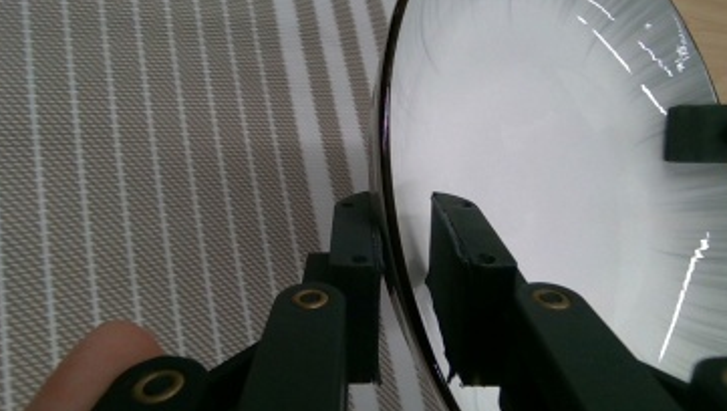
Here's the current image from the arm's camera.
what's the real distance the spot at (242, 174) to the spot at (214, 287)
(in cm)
Best guess: 4.8 centimeters.
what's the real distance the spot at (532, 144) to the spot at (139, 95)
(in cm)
Best guess: 15.5 centimeters.
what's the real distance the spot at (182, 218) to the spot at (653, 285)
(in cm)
Best guess: 18.8 centimeters.
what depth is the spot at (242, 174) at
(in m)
0.186 meters or so.
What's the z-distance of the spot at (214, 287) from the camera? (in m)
Approximately 0.169 meters.
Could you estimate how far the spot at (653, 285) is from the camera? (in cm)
Roughly 17.3 centimeters.
